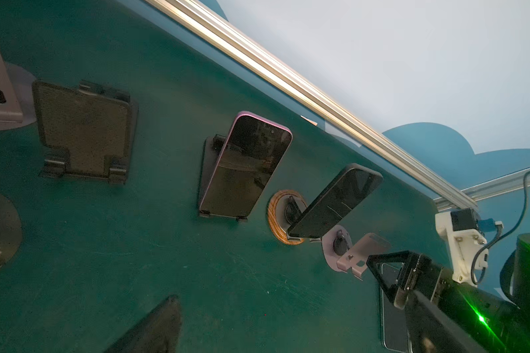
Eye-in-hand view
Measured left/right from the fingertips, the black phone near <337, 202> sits 0.062 meters right.
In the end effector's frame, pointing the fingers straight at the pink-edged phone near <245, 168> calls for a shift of 0.055 meters left and 0.026 meters down.
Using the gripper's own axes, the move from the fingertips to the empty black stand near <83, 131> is 0.202 meters left, 0.027 meters up and 0.154 meters forward.
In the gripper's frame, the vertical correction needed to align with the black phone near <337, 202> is 0.078 meters down.
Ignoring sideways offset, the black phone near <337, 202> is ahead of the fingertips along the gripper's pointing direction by 0.192 meters.
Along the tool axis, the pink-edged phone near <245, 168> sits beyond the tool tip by 0.185 meters.
